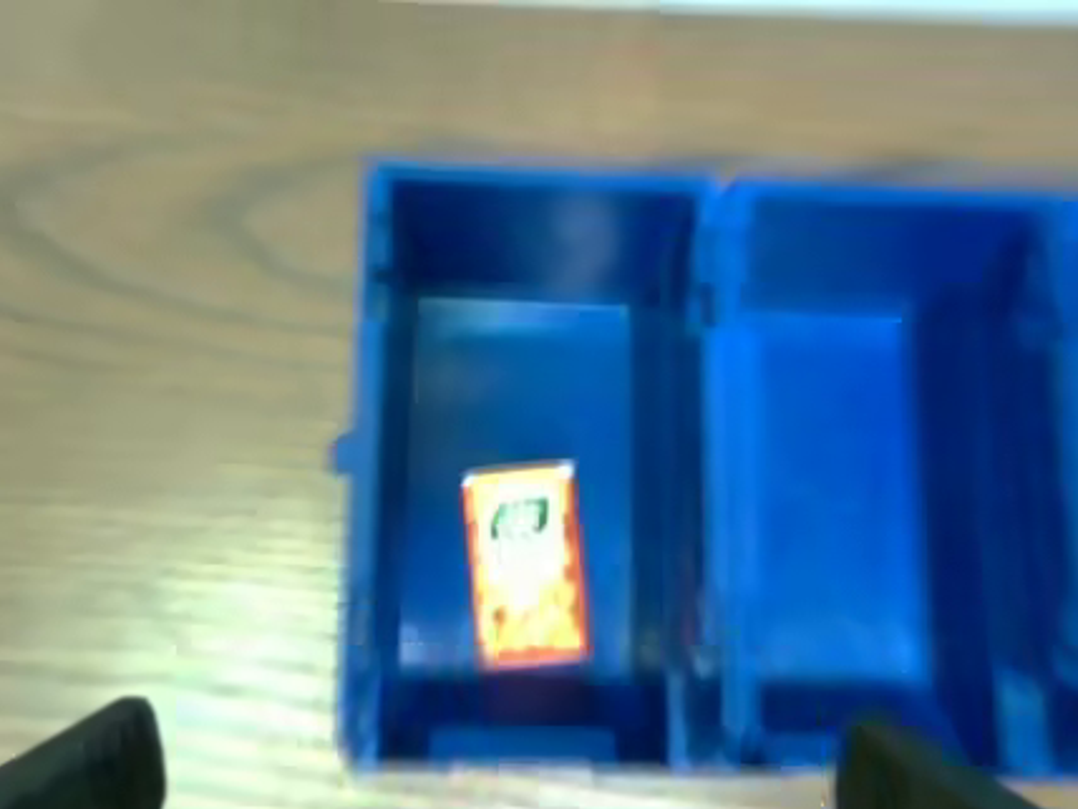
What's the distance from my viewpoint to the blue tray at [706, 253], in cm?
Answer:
around 22.5 centimetres
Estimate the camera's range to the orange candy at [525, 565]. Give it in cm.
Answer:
around 26.3 centimetres
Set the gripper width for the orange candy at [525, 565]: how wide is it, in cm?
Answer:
around 3.7 centimetres
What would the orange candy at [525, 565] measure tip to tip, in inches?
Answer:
around 2.5 inches
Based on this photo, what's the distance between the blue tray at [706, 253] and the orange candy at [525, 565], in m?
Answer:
around 0.110 metres
